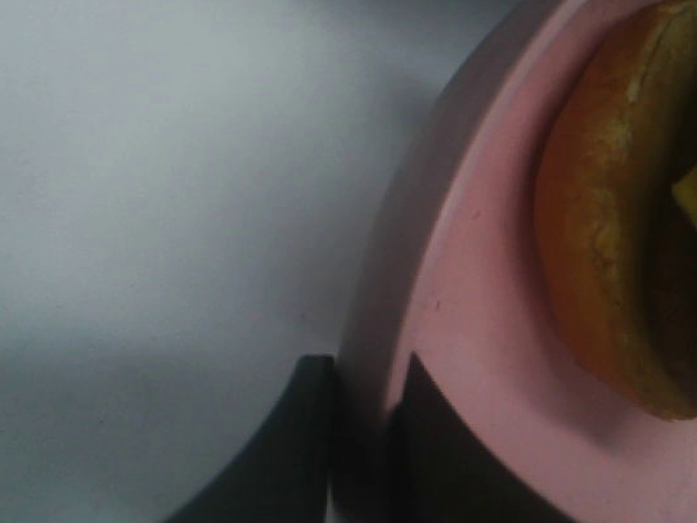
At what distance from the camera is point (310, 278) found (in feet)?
0.869

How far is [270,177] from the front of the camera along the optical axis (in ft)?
0.799

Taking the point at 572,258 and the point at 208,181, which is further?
the point at 208,181

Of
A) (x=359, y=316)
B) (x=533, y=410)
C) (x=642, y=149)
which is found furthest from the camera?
(x=533, y=410)

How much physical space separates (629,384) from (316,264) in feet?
0.469

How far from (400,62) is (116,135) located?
12.1cm

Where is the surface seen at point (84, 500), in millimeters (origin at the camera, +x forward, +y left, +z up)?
(232, 92, -83)

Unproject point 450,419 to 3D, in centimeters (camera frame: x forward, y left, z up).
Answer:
(9.2, -1.4, -2.2)

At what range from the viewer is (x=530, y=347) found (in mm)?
159

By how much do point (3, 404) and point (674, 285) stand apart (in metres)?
0.196

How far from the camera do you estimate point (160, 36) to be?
0.210 m

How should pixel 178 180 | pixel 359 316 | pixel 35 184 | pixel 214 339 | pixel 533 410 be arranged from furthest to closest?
pixel 214 339 > pixel 178 180 > pixel 35 184 > pixel 533 410 > pixel 359 316

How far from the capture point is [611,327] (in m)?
0.142

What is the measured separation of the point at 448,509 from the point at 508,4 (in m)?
0.273

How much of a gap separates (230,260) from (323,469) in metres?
0.160

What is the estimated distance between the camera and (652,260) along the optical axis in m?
0.142

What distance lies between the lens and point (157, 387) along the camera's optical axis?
0.779ft

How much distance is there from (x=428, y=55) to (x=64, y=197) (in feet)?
0.518

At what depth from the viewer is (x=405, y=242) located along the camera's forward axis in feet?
0.336

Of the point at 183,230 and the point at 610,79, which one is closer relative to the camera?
the point at 610,79

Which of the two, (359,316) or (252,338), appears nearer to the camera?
(359,316)

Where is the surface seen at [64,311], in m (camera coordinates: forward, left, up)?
(0.212, 0.092, -0.016)

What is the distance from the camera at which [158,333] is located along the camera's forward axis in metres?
0.232
